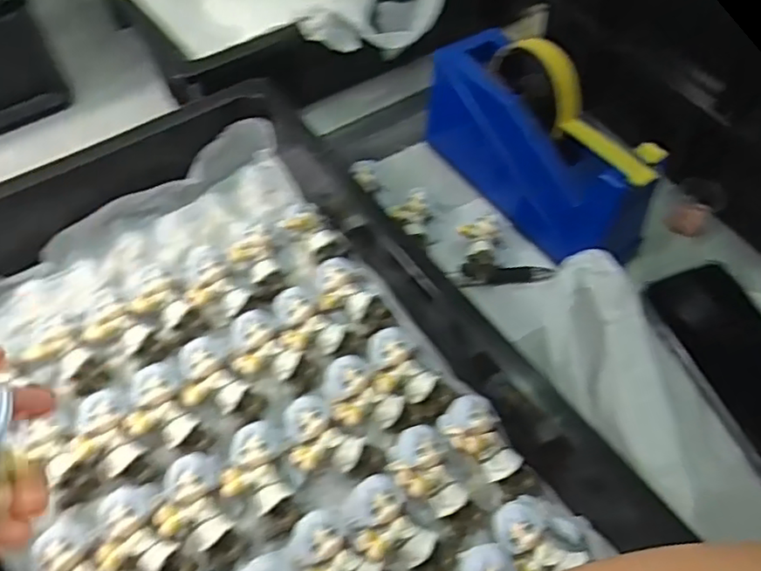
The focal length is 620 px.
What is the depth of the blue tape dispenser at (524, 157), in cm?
48.8
